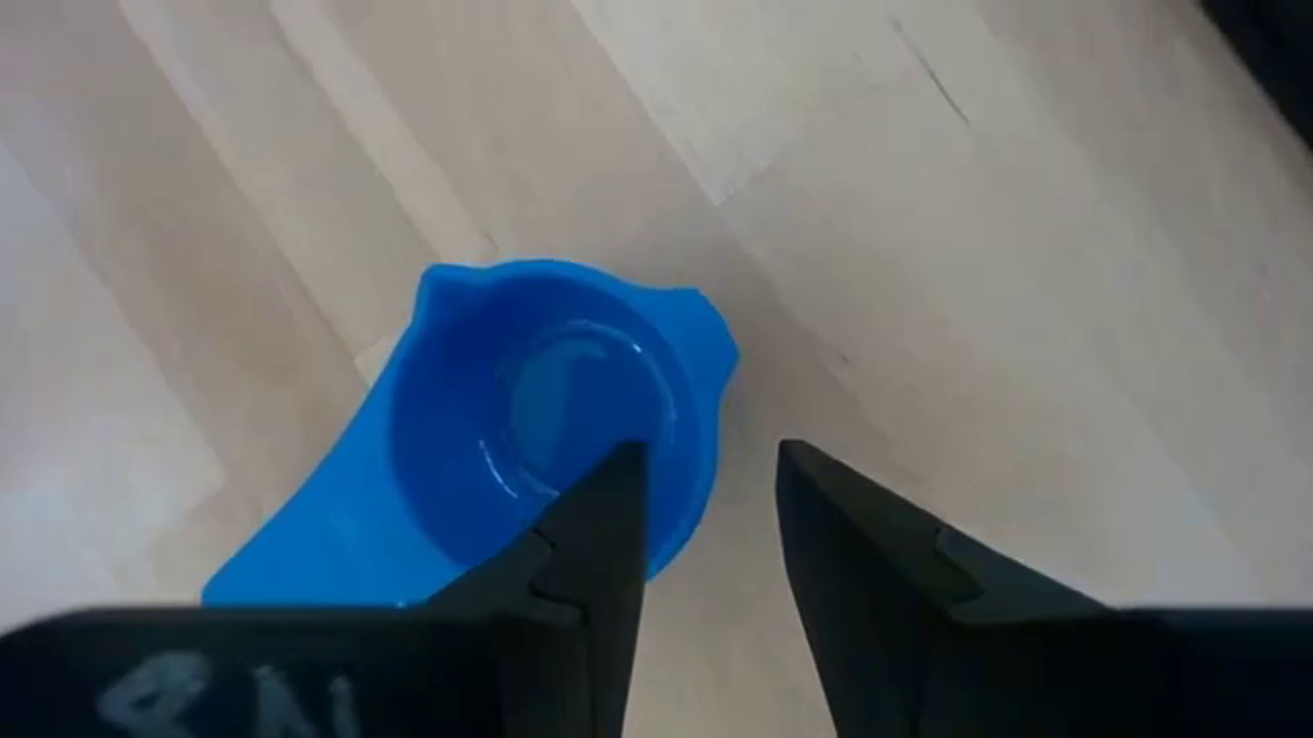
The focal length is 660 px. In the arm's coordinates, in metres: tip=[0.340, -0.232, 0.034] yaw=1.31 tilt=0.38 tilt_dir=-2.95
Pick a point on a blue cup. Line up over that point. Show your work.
Blue cup: at (559, 361)
Spot straight below the gripper: (733, 450)
Offset right in the image ≈ -0.034 m
Offset up in the image ≈ 0.019 m
Image right, in the arm's axes = (cos(yaw), sin(yaw)) = (cos(1.31), sin(1.31)) = (0.258, 0.966)
Image up, in the arm's axes = (-sin(yaw), cos(yaw)) = (-0.966, 0.258)
Move = offset right · image right + offset up · image up = -0.034 · (0.258, 0.966) + 0.019 · (-0.966, 0.258) = (-0.027, -0.028) m
Goal = tip + move = (0.340, -0.232) + (-0.027, -0.028) = (0.313, -0.260) m
Distance to move = √((-0.027)² + (-0.028)²) = 0.039 m
Lined up already (within 0.02 m)? 0.039 ≥ 0.02, so no
